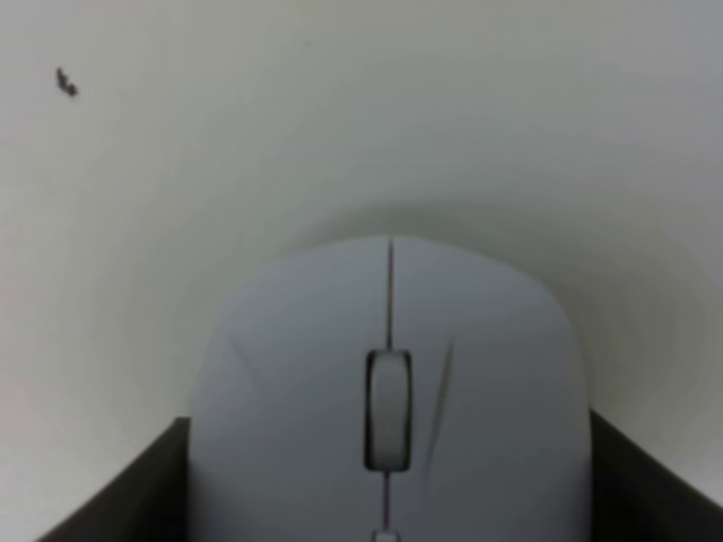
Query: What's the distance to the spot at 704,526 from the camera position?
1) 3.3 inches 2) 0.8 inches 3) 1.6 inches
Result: 1
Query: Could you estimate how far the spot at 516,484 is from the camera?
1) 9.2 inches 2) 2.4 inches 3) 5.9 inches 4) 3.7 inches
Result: 4
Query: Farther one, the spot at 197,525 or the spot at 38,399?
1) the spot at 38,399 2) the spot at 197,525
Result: 1
